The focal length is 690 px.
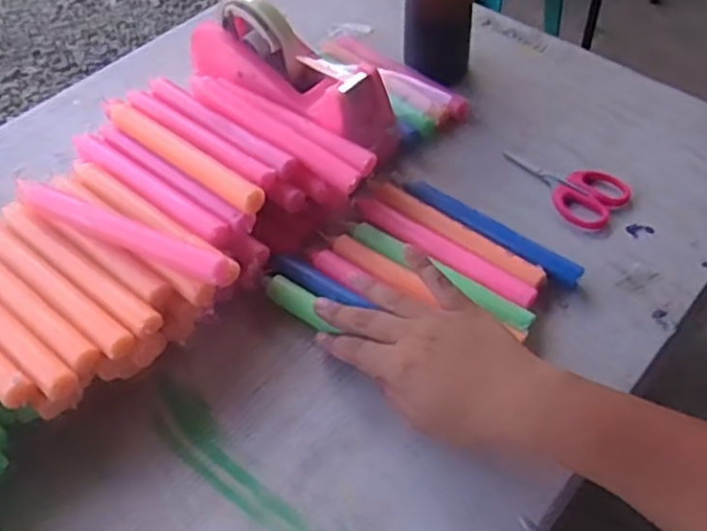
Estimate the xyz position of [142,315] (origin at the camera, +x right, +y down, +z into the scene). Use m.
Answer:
(-0.131, 0.031, 0.437)

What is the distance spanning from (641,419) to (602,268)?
0.537 ft

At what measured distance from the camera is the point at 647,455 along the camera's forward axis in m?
0.374

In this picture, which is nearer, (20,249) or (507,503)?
(507,503)

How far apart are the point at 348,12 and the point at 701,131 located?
37.4cm

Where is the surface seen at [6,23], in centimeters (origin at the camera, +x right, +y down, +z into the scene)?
(-92.1, -64.2, 190.5)

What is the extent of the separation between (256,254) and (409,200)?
13.2cm

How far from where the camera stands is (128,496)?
0.433 m

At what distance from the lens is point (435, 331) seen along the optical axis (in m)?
0.422

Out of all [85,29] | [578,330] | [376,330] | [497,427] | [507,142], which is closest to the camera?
[497,427]

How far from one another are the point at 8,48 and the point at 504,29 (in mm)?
1583

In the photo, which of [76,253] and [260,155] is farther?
[260,155]

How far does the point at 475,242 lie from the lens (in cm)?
52.3

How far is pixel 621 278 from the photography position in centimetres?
51.2

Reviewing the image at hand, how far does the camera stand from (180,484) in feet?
1.436

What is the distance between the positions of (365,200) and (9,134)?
0.335m

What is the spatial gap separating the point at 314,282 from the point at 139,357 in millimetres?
131

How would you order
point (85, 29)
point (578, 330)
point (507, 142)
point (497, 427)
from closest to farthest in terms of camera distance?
point (497, 427)
point (578, 330)
point (507, 142)
point (85, 29)

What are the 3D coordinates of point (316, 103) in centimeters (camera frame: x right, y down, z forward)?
(-2.9, -12.7, 55.3)

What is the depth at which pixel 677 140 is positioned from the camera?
0.610 m

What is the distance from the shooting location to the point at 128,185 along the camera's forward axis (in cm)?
50.7

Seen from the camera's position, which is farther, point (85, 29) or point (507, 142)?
point (85, 29)

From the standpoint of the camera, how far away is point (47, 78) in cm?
178.0
